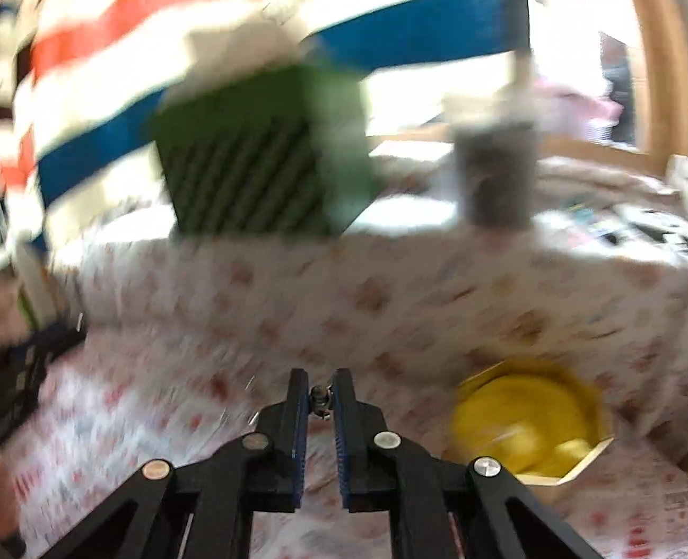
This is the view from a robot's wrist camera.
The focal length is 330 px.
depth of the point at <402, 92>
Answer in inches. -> I'd say 10.3 in.
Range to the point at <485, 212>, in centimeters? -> Depth: 21.8 cm.
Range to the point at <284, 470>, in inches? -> 2.7 in.
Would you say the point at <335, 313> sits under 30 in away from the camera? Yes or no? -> Yes
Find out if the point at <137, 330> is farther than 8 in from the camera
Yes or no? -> Yes
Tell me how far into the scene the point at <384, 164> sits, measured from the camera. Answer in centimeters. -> 31.7 cm from the camera.
